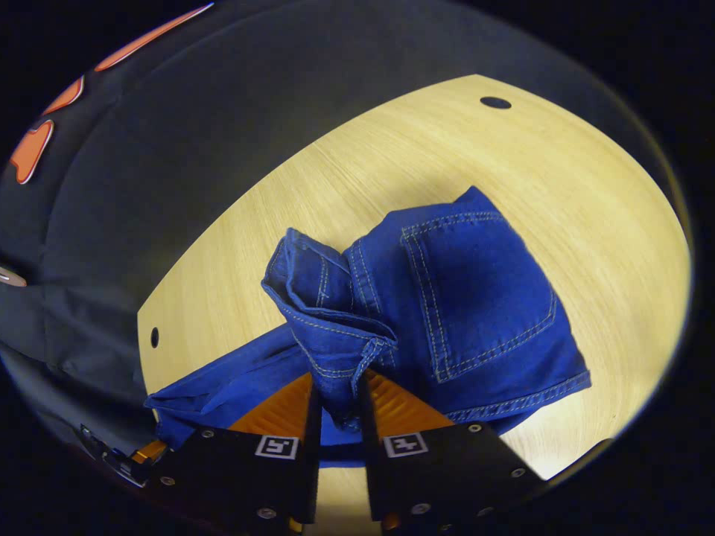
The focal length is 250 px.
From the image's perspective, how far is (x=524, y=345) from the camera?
12.3 centimetres

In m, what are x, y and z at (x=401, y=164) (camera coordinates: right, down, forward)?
(0.057, -0.144, 0.267)

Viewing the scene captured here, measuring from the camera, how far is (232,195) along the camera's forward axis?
35.6 centimetres

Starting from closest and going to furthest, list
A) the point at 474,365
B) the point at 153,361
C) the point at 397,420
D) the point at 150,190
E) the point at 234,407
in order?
1. the point at 397,420
2. the point at 474,365
3. the point at 234,407
4. the point at 150,190
5. the point at 153,361

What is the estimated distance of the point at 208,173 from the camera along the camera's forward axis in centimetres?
28.6

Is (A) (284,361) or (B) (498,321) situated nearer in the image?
(B) (498,321)

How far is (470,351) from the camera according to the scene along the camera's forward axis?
0.439ft

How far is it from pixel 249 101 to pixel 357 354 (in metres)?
0.350

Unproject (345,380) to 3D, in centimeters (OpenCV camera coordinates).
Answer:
(-0.5, 7.4, 12.4)

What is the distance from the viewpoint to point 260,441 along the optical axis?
57 mm

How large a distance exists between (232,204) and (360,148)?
25.0 centimetres

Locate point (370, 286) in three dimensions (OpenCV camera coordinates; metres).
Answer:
(0.010, 0.016, 0.188)

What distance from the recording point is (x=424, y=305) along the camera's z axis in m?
0.161

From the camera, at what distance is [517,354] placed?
12.2 centimetres

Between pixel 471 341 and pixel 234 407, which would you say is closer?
pixel 471 341

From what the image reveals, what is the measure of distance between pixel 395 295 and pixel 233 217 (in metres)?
0.323

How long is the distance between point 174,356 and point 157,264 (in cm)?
22.5

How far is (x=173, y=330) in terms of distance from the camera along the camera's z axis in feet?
1.091

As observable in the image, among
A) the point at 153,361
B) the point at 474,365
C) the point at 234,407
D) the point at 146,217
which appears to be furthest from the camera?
the point at 153,361

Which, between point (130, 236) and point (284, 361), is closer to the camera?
point (284, 361)

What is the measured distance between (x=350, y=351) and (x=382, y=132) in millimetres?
340

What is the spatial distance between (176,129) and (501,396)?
44.7cm

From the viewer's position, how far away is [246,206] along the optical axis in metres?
0.353
